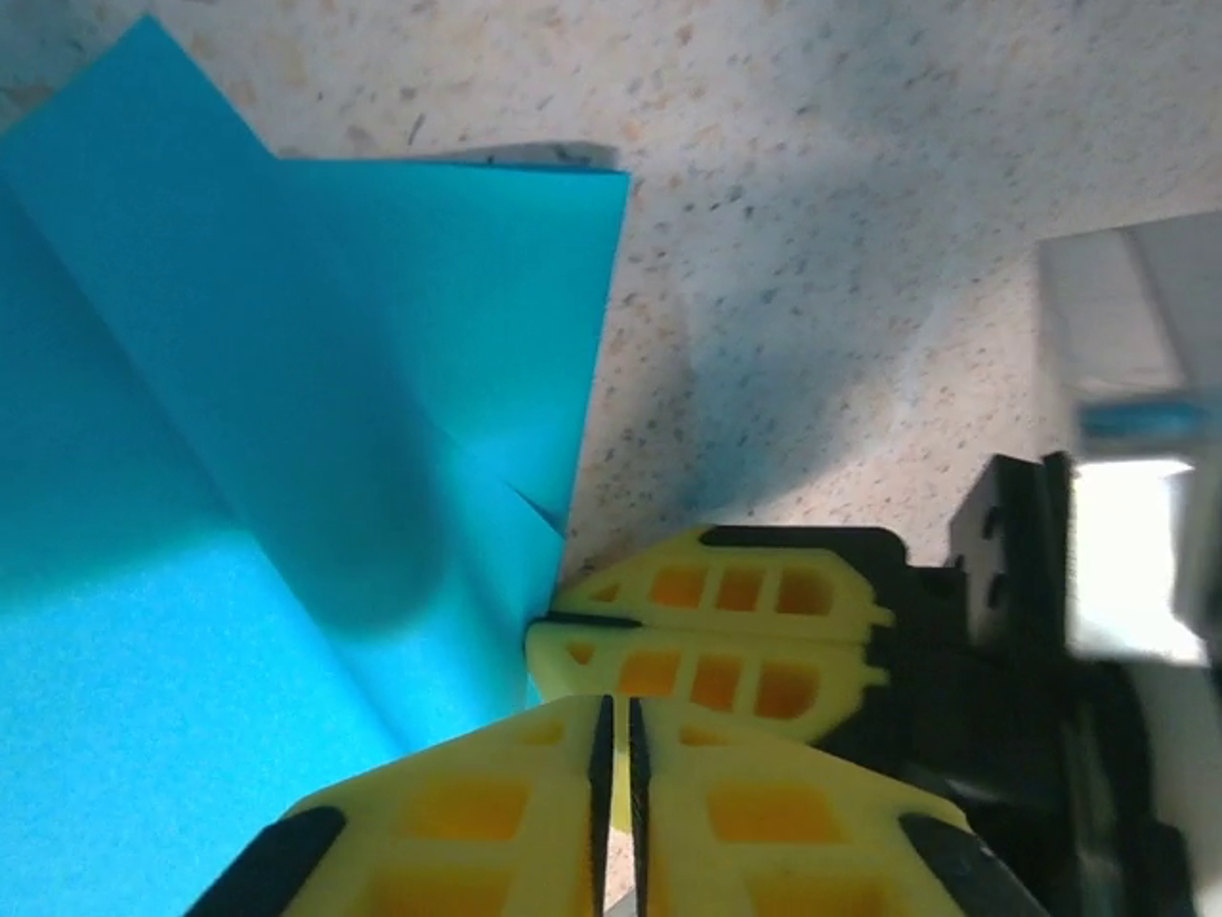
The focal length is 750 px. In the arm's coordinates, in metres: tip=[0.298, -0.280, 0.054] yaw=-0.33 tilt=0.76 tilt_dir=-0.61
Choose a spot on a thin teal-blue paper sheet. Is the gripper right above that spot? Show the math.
Thin teal-blue paper sheet: pixel (294, 383)
Where the gripper would land: (442, 550)
Offset right in the picture ≈ -0.013 m
Offset up in the picture ≈ 0.036 m
Picture right, in the arm's axes = (cos(yaw), sin(yaw)) = (cos(-0.33), sin(-0.33)) = (0.946, -0.324)
Picture up, in the arm's axes = (-sin(yaw), cos(yaw)) = (0.324, 0.946)
Move = offset right × picture right + offset up × picture up = -0.013 × (0.946, -0.324) + 0.036 × (0.324, 0.946) = (-0.001, 0.038) m
Target = tip + move = (0.298, -0.280) + (-0.001, 0.038) = (0.297, -0.242) m
Length of the move = √((-0.001)² + 0.038²) = 0.038 m
Lined up (within 0.02 m)? 0.038 ≥ 0.02, so no
